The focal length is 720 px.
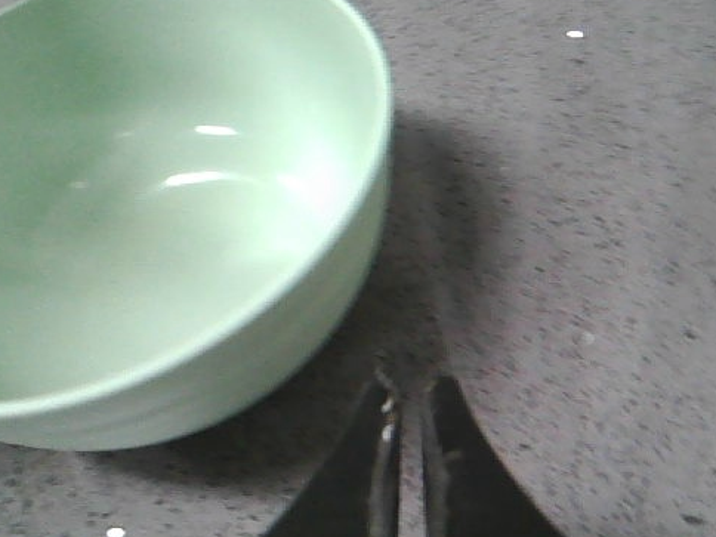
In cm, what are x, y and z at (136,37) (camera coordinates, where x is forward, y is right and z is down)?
(31.0, -9.3, -9.8)

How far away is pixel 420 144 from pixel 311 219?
7.2 cm

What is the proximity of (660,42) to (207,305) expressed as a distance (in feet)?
0.834

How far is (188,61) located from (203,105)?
0.020m

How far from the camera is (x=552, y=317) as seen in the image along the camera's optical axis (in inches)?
10.74

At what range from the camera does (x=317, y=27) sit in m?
0.271

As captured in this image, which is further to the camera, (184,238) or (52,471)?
(184,238)

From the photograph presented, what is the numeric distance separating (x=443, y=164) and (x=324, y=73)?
3.14 inches

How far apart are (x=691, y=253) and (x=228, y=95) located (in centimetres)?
20.4

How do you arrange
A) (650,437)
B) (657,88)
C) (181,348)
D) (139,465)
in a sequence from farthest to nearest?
(657,88)
(139,465)
(650,437)
(181,348)

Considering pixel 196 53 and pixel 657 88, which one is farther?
pixel 657 88

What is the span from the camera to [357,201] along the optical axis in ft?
0.645

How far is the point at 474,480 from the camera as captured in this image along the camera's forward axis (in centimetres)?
8.3

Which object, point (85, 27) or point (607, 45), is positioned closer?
point (85, 27)

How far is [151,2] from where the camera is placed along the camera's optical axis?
29.9cm

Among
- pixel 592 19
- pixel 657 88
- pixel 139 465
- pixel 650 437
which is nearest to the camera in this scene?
pixel 650 437

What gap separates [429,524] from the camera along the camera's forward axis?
85mm

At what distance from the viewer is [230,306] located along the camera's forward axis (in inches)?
11.50

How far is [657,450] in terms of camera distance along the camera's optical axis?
0.235 meters

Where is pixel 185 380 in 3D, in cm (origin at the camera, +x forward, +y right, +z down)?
(18.6, -4.3, 2.8)

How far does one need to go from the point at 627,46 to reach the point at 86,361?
0.289 metres

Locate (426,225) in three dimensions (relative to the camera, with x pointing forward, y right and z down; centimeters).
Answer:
(31.2, 3.0, -1.9)

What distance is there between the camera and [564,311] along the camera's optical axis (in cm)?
27.3
